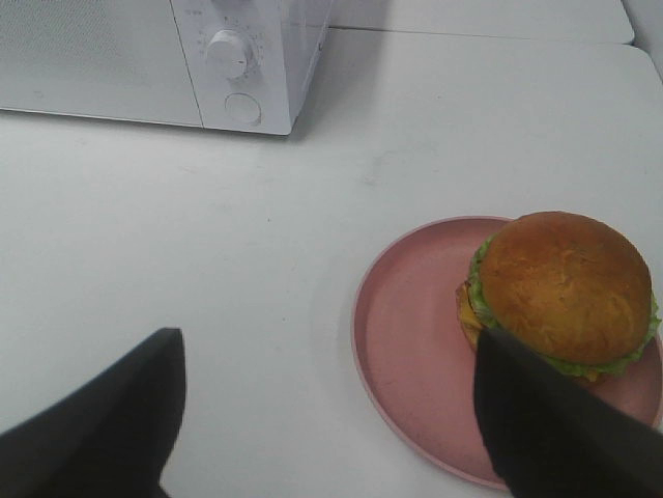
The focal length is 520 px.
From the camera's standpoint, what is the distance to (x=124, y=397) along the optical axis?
8.5 cm

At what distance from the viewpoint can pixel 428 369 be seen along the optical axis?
0.367 m

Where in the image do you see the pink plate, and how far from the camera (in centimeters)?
(414, 354), 37.5 centimeters

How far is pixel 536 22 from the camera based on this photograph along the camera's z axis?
2.279ft

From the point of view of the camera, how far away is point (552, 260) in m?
0.303

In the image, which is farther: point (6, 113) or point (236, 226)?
point (6, 113)

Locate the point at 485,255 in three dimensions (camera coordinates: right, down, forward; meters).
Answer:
(0.102, 0.018, 0.346)

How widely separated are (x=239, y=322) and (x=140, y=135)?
26.5 cm

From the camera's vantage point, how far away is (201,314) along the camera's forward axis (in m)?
0.404

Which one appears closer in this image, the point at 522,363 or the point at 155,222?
the point at 522,363

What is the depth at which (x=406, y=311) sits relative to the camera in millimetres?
398

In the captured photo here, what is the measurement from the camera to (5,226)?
0.468m

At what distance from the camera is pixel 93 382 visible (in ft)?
0.286

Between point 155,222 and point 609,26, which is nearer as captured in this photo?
point 155,222

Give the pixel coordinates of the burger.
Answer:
(565, 285)

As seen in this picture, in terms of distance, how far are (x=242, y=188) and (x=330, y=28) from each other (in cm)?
31.8

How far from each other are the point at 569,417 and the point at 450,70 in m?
0.595

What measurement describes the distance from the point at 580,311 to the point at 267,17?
0.326 meters

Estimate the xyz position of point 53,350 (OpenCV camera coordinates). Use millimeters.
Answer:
(-206, 90, 387)
